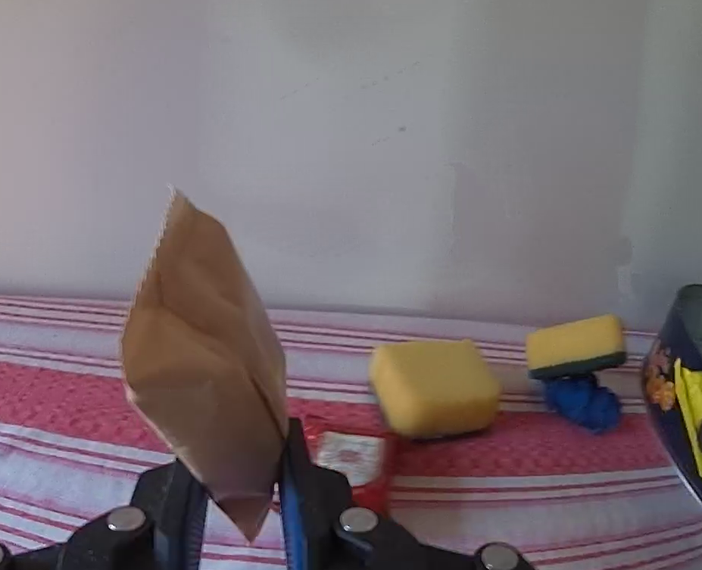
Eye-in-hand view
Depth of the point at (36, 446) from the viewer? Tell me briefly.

Estimated at 18.5 cm.

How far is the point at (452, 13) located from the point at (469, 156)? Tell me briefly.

9.7 cm

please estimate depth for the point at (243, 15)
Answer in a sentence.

Its depth is about 24.1 cm.

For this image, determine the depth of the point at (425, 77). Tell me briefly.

27.5 cm from the camera.

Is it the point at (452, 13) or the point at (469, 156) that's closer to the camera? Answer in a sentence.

The point at (452, 13) is the nearer one.

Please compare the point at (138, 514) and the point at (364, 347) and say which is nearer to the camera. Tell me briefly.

the point at (138, 514)

